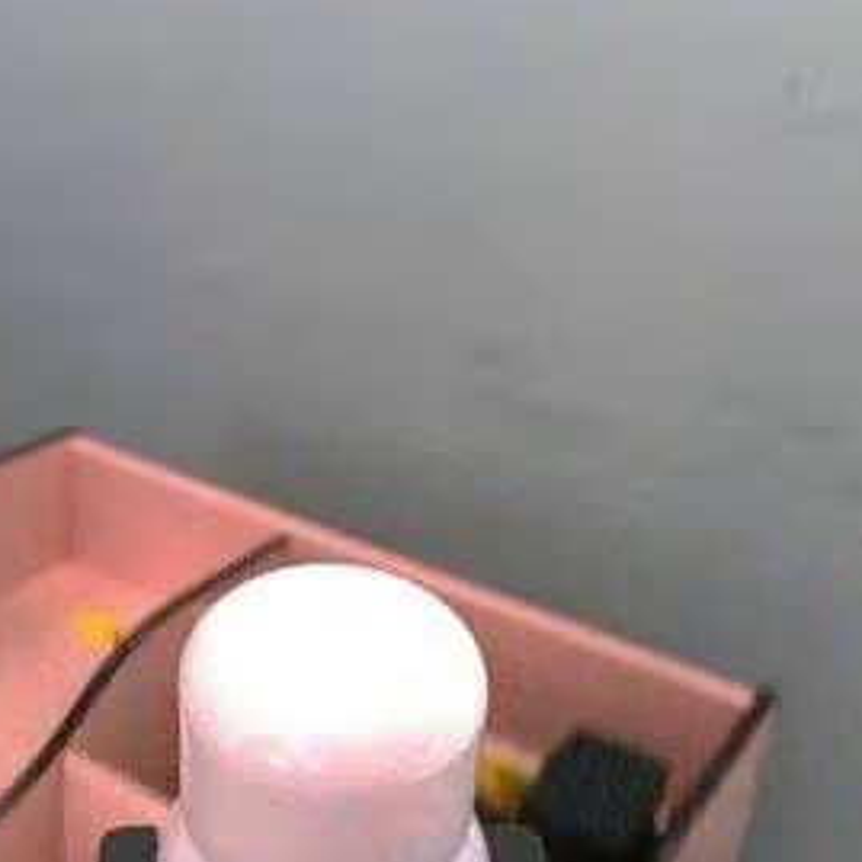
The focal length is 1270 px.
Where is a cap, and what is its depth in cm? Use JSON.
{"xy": [338, 684], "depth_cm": 13.0}
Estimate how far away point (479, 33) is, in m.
0.436
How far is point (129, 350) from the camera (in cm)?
58.9
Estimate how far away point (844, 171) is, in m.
0.382
